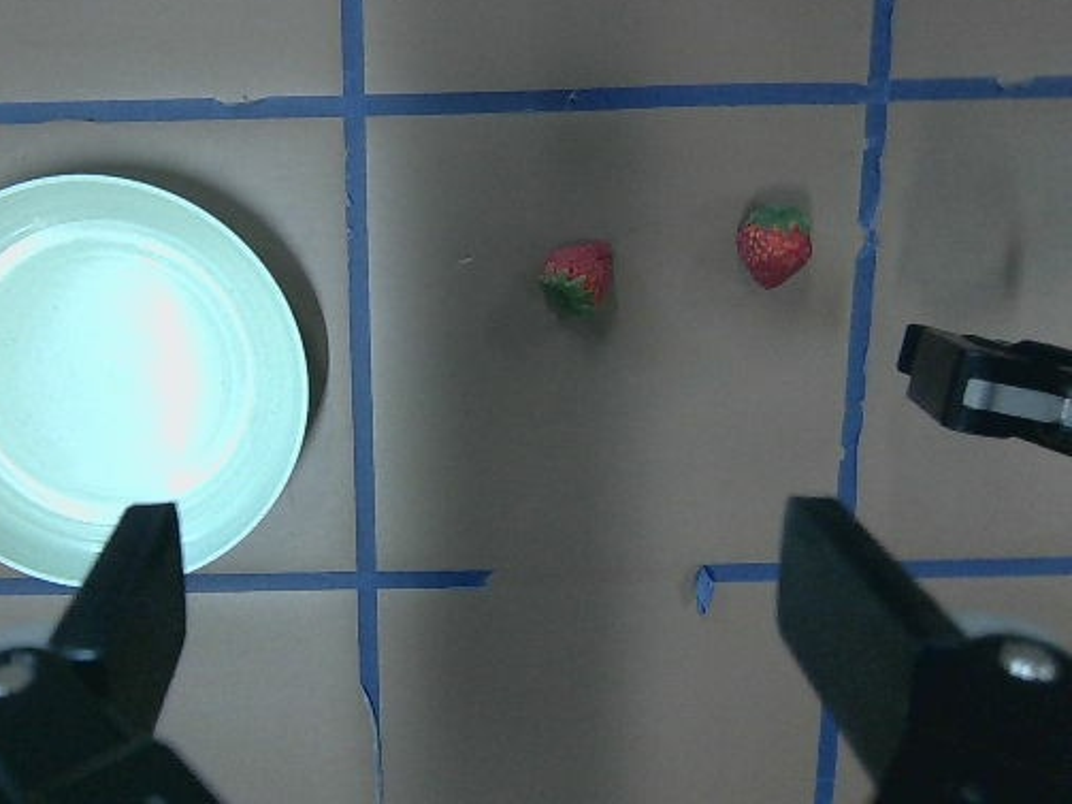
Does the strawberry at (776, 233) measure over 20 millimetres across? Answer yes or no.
yes
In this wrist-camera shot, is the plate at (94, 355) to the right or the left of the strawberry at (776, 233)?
left
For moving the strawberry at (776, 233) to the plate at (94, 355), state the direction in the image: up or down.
down
